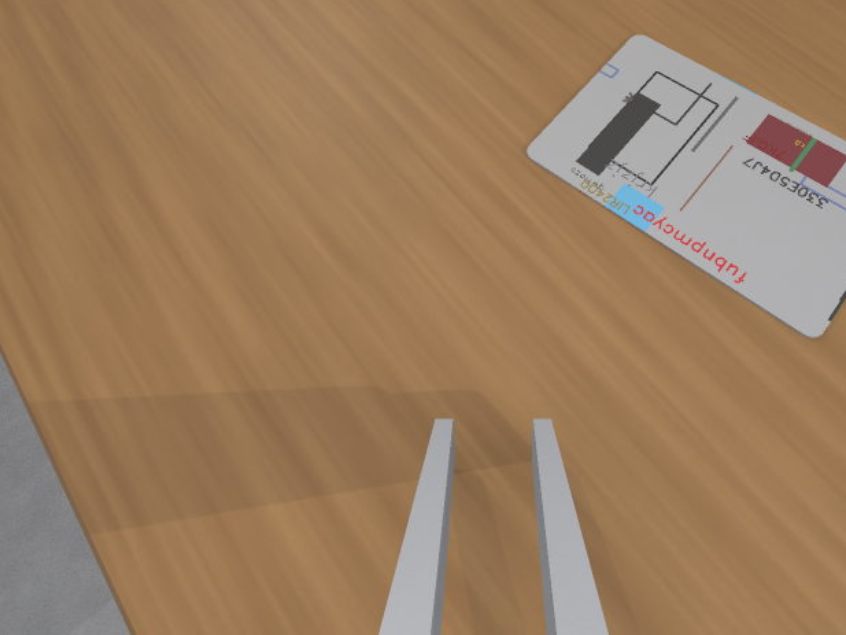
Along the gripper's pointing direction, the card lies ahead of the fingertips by two inches.
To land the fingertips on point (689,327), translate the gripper two inches right, one inch up and one inch forward.
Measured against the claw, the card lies right.
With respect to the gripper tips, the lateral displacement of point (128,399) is three inches left.
